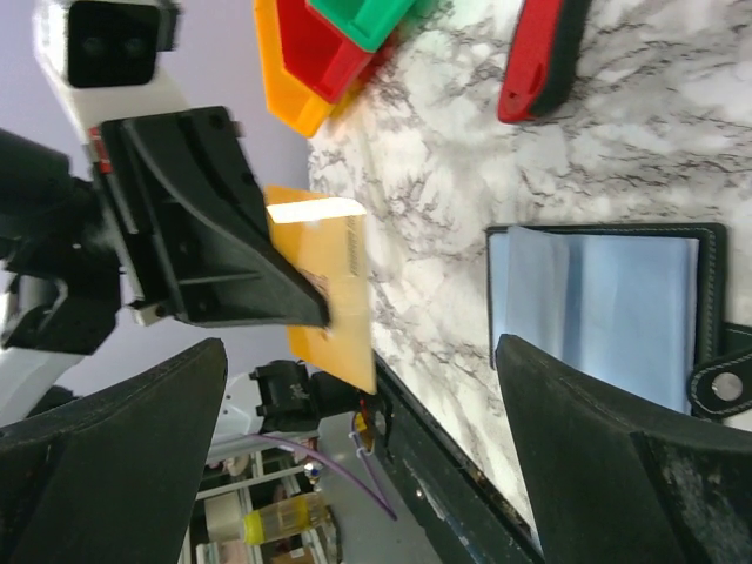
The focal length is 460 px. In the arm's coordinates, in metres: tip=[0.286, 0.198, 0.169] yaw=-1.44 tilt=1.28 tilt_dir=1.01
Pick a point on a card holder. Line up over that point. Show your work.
Card holder: at (722, 343)
Where the gripper would land: (666, 301)
Gap right in the picture ≈ 0.020 m
Gap up in the picture ≈ -0.014 m
Picture right, in the arm's axes = (cos(yaw), sin(yaw)) = (cos(-1.44), sin(-1.44)) = (0.130, -0.991)
Picture up, in the arm's axes = (-sin(yaw), cos(yaw)) = (0.991, 0.130)
Move = gap right × picture right + gap up × picture up = 0.020 × (0.130, -0.991) + (-0.014) × (0.991, 0.130) = (-0.011, -0.022) m
Target = tip + move = (0.286, 0.198) + (-0.011, -0.022) = (0.275, 0.176) m
Length of the move = √((-0.011)² + (-0.022)²) = 0.025 m
Lined up before moving (within 0.02 m)? 0.025 ≥ 0.02, so no
